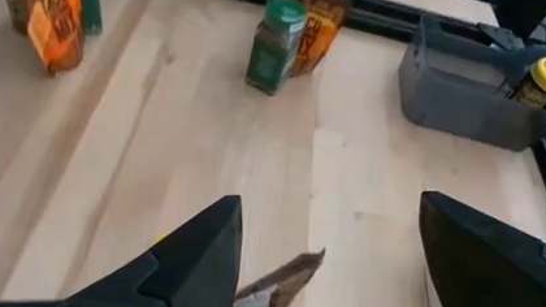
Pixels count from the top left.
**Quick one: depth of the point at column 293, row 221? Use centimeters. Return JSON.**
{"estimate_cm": 41.2}

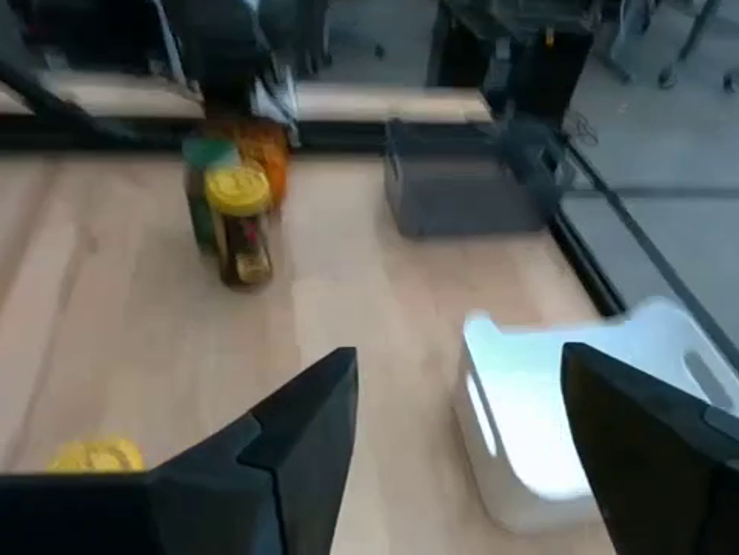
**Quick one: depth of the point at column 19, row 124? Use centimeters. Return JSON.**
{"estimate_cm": 58.6}

